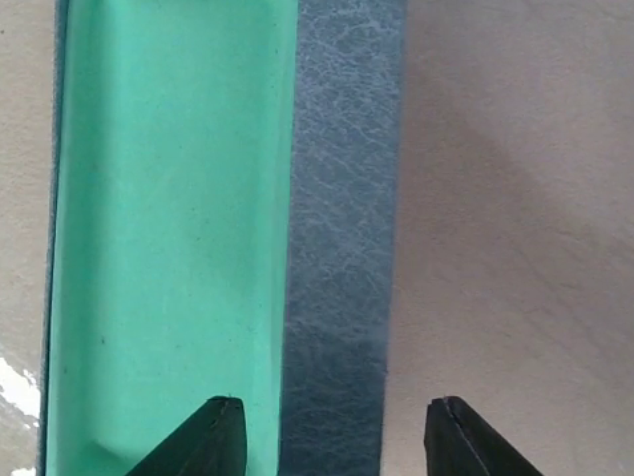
Looking at pixel (60, 35) and pixel (311, 168), the camera sits closer to pixel (311, 168).
In camera coordinates, pixel (435, 111) has a depth of 16.4cm.
Seen from the camera, of pixel (299, 85) and pixel (242, 141) the further one is pixel (242, 141).
The 3D distance between pixel (13, 428) and pixel (311, 168) comes to 13.7cm.
Seen from the camera, pixel (8, 105) lies at a depth of 15.4cm.
The camera sees pixel (13, 428) at a depth of 15.7cm.
distance from pixel (242, 141) to pixel (435, 111) is roughly 6.1cm
Measured in 3D, the distance from pixel (299, 85) to pixel (8, 105) is 11.8cm.
